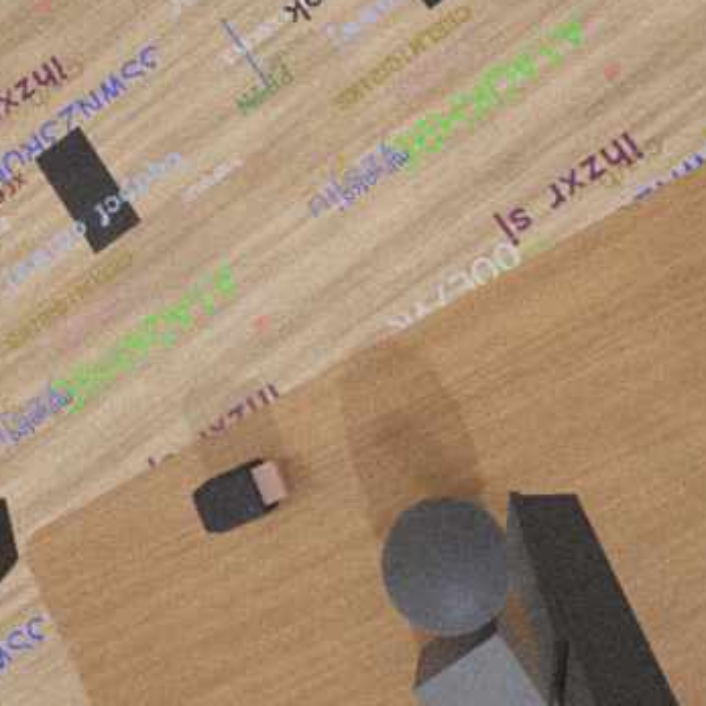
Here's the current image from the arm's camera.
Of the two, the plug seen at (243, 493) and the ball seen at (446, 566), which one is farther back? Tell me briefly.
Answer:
Farther: the plug
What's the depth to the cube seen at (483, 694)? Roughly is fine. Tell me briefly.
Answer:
Its depth is about 21 centimeters.
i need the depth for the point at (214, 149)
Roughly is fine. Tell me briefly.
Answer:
Looks like 26 centimeters.
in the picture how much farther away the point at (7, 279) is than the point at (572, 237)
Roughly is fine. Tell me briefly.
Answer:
Around 4 centimeters deeper.
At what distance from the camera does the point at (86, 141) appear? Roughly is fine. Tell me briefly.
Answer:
Roughly 27 centimeters.
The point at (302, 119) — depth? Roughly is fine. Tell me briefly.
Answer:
26 centimeters.
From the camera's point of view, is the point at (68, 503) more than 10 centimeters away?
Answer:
yes
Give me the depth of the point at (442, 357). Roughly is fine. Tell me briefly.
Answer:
That's 24 centimeters.
